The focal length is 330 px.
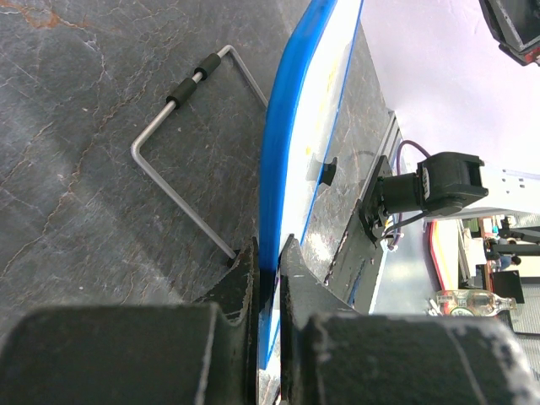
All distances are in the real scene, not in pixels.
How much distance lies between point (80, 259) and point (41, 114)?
0.238 feet

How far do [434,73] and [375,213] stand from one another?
378 millimetres

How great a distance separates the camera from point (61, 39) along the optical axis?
6.68 inches

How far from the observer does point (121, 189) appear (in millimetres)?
186

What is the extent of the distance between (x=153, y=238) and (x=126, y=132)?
6.5cm

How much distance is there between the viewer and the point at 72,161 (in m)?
0.166

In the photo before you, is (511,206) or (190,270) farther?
(511,206)

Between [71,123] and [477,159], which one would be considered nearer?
[71,123]

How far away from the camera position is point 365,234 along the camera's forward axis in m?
0.495

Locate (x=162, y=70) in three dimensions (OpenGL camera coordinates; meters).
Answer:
(-0.076, 0.090, -0.222)

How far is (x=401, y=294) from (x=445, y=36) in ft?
1.668

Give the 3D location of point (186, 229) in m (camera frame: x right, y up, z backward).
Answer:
(-0.059, -0.017, -0.220)

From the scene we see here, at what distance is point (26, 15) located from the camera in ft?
0.519

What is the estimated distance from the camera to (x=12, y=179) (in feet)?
0.473

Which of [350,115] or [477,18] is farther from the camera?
[477,18]

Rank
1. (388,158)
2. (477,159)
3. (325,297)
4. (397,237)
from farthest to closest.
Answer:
(388,158)
(397,237)
(477,159)
(325,297)

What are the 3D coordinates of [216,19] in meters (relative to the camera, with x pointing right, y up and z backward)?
(-0.050, 0.155, -0.278)

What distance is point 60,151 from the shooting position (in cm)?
16.2

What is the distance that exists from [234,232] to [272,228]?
166 millimetres

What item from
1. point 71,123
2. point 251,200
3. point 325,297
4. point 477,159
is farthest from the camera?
point 477,159

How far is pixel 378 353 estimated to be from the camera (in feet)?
0.099

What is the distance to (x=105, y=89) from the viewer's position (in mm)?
186
